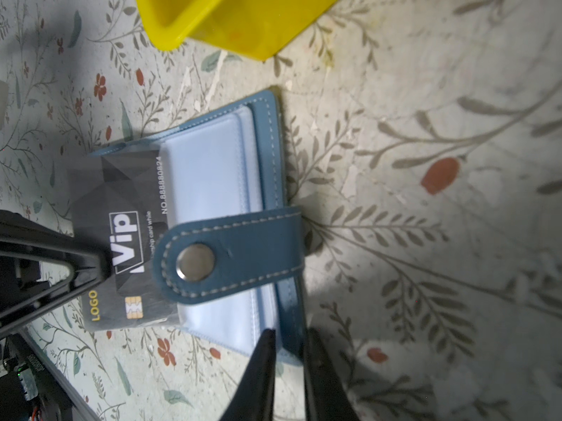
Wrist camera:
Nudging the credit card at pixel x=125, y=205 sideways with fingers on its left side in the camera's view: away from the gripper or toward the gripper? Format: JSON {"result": "toward the gripper"}
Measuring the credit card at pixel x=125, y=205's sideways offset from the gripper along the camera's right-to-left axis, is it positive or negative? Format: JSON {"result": "positive"}
